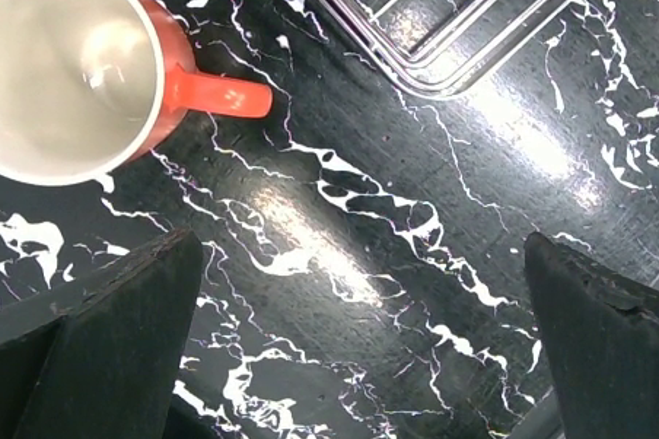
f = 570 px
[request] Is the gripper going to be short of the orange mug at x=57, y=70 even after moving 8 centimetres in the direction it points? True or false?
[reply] true
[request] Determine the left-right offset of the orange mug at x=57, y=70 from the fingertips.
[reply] 15.0 centimetres to the left
